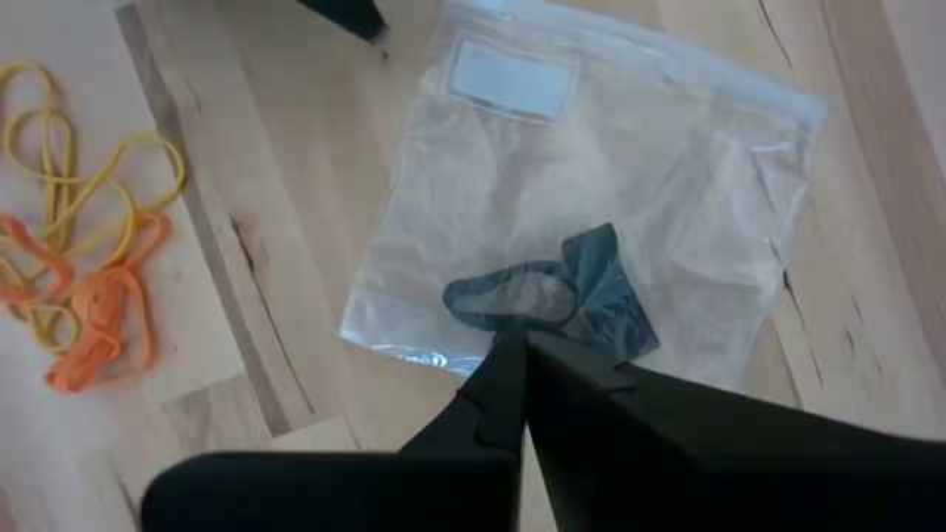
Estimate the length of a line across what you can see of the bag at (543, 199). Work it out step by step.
True size ≈ 16.9 cm
Endpoints: (401, 158), (782, 270)
Size in pixels = √((782 - 401)² + (270 - 158)²) = 397 px
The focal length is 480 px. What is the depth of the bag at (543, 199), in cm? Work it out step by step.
Distance = focal length × true size / size in pixels = 480 × 16.9 / 397 = 20.4 cm
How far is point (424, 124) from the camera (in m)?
0.20
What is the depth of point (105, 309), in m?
0.20
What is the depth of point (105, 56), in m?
0.20
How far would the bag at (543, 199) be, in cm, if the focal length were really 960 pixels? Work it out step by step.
Distance = focal length × true size / size in pixels = 960 × 16.9 / 397 = 40.9 cm
